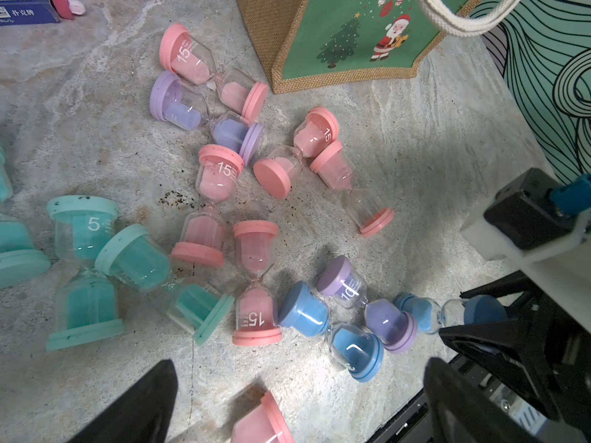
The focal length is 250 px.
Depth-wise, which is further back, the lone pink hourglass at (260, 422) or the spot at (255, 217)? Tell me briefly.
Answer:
The farther one is the spot at (255, 217).
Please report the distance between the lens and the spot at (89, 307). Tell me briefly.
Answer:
I'd say 17.8 centimeters.
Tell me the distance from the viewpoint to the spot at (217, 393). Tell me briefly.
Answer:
Somewhere near 21.7 centimeters.
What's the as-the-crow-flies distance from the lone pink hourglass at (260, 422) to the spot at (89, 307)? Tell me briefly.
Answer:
Approximately 15.5 centimeters.
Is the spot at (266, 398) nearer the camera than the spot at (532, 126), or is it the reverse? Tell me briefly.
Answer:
The spot at (266, 398).
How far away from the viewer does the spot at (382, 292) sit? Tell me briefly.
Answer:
Depth: 29.5 centimeters.
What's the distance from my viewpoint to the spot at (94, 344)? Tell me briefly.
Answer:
20.0 centimeters or so.
